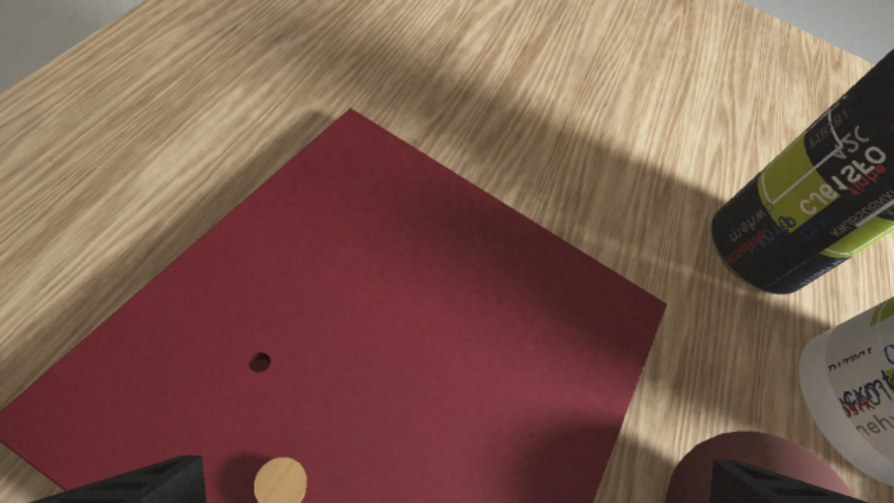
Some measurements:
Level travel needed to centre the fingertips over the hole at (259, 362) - 67 mm
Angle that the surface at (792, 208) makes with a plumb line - 0°
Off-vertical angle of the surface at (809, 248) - 0°
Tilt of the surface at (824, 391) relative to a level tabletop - 90°
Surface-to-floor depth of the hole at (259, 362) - 6 mm
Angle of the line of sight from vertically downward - 35°
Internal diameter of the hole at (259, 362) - 7 mm
